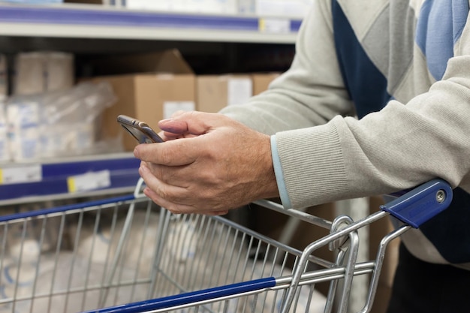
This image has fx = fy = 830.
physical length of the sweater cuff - 9 cm
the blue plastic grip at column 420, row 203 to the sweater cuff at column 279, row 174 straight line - 18 cm
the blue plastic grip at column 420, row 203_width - 4 cm
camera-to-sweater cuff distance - 104 cm
